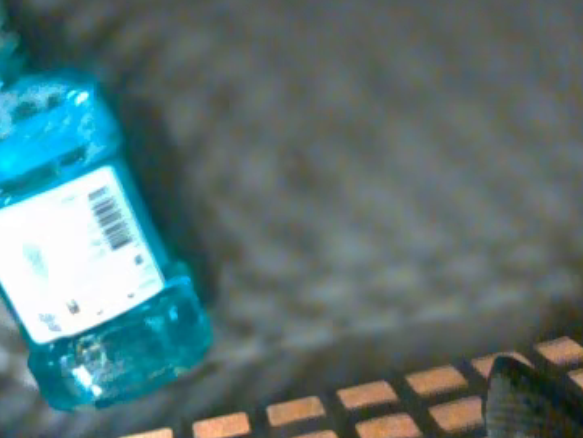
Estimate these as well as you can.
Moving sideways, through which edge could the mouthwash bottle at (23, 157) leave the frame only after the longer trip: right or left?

right

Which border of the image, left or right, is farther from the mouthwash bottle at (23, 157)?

right

